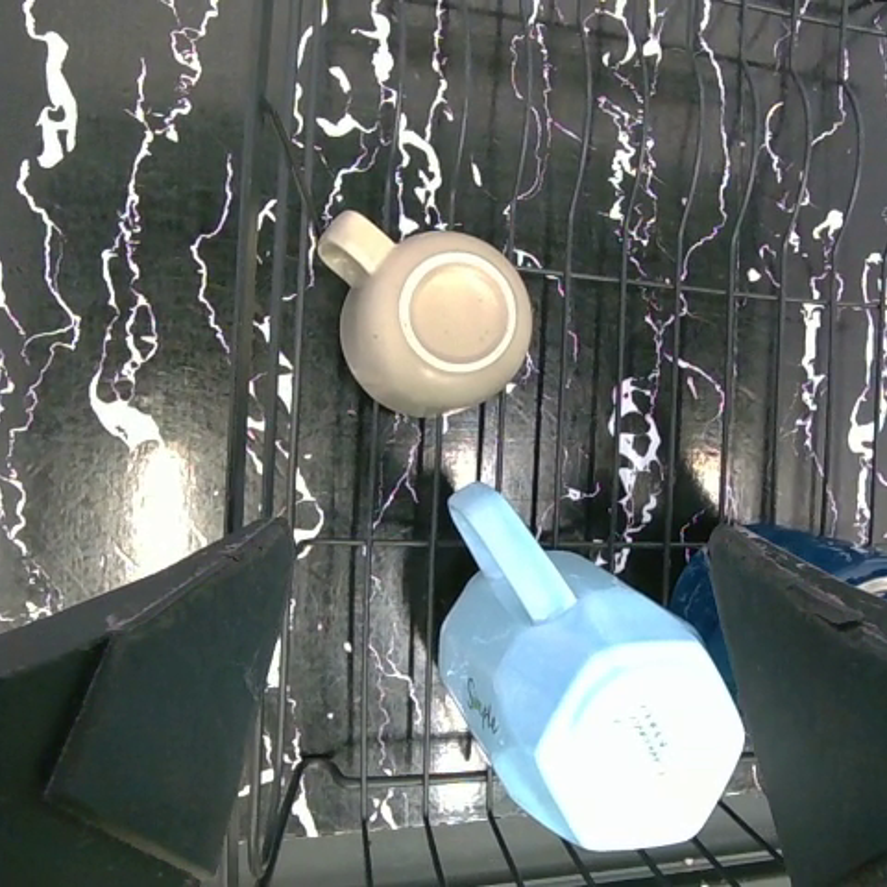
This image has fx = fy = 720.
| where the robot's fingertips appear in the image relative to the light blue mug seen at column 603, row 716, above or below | above |
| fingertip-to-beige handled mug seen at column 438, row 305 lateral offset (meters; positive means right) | -0.023 |
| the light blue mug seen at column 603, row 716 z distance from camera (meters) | 0.193 |
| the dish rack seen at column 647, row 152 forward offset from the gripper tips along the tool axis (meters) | 0.245 |
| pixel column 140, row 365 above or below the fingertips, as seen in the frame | above |
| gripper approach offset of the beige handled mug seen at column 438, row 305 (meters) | 0.107 |
